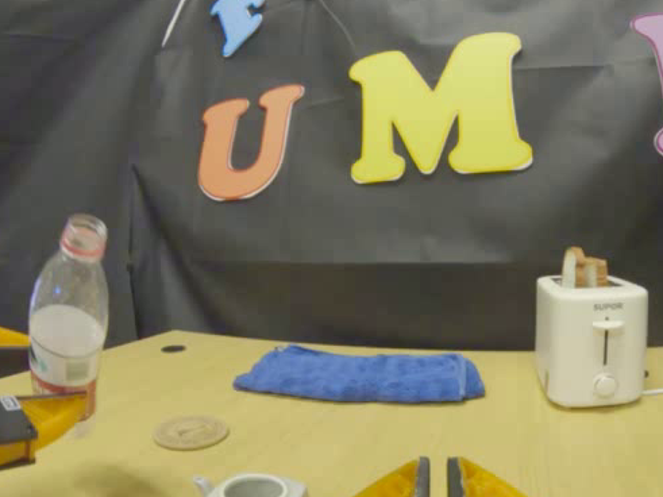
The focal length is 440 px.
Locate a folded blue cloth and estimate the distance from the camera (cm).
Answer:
(357, 377), 59.2 cm

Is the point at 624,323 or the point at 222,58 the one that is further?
the point at 222,58

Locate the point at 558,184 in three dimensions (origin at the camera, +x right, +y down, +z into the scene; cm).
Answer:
(36.4, -12.5, 62.5)

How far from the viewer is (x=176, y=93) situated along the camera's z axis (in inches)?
48.21

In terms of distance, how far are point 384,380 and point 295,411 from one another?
0.138 metres

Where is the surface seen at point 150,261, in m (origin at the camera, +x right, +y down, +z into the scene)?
(-0.538, 0.034, 1.189)

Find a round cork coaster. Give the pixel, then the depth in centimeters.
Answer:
(191, 431), 45.1 centimeters

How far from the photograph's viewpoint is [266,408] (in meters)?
0.537

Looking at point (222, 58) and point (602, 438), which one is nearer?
point (602, 438)

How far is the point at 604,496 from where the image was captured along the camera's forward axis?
23.8 centimetres

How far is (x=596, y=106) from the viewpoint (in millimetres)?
578

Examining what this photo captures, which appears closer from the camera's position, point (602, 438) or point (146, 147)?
point (602, 438)

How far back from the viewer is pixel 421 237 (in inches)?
30.21

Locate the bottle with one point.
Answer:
(66,315)

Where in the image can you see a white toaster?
(593, 343)

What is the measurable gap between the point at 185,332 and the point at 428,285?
0.637 meters

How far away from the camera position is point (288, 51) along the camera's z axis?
3.316ft

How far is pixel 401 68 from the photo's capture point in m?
0.814

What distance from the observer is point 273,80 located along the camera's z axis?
102.5cm

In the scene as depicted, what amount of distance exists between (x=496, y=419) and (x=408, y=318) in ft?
1.175

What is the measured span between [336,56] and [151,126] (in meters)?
0.664
